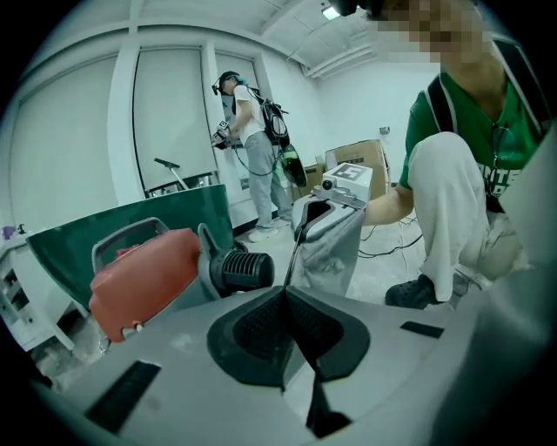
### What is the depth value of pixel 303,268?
Approximately 5.4 inches

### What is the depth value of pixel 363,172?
Approximately 8.2 inches

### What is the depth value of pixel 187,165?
Approximately 45.1 inches

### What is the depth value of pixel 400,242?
Approximately 24.8 inches

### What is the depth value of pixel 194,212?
Approximately 22.2 inches

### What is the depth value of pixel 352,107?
Approximately 70.9 inches

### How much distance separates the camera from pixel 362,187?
Approximately 7.4 inches

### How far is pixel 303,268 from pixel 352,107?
Approximately 119.7 inches

